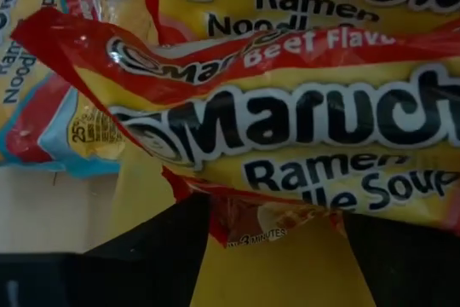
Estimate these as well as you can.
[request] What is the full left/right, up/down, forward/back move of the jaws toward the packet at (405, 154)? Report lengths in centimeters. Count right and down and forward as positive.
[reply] [+2.3, -3.5, -4.0]
